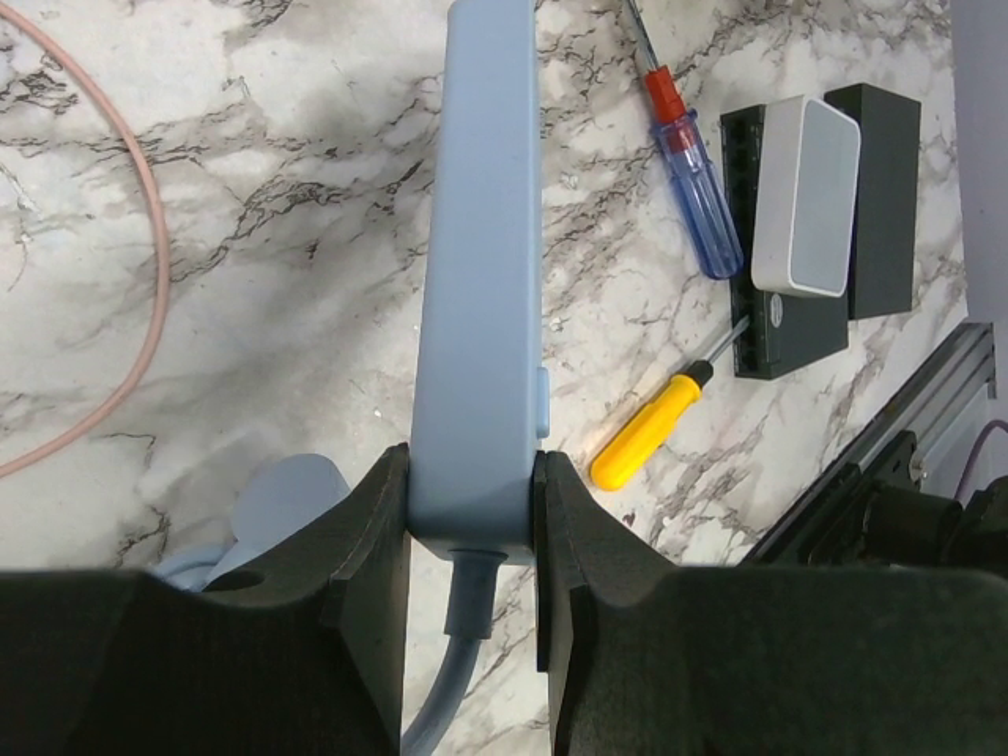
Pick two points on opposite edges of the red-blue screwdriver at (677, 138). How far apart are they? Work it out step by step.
True span ≈ 1.9 cm
Opposite edges: (660, 145), (697, 132)
Span in the image = √((697 − 660)² + (145 − 132)²) = 39 px
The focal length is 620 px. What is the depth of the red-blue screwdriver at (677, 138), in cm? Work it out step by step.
Distance = focal length × true span ÷ span in the image = 620 × 1.9 ÷ 39 = 30.2 cm
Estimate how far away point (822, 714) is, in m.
0.030
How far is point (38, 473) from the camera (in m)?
0.182
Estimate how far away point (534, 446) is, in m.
0.135
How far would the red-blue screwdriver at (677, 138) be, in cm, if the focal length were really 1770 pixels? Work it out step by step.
Distance = focal length × true span ÷ span in the image = 1770 × 1.9 ÷ 39 = 86.2 cm
